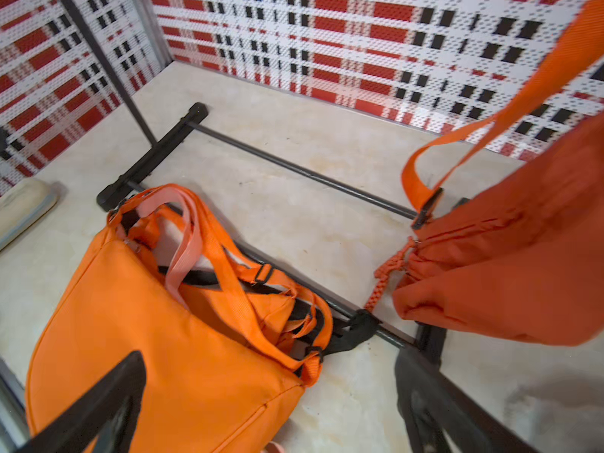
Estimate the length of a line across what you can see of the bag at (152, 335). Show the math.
True size ~ 28.6 cm
Edges: (67, 288), (291, 412)
Size in the image = sqrt((291 - 67)**2 + (412 - 288)**2) = 256 px
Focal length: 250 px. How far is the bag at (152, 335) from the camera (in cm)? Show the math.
Depth = focal length * true size / size in the image = 250 * 28.6 / 256 = 27.9 cm
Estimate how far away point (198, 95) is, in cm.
66.4
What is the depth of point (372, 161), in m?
0.493
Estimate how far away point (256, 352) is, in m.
0.302
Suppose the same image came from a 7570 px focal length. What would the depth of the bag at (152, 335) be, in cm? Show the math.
Depth = focal length * true size / size in the image = 7570 * 28.6 / 256 = 845.7 cm
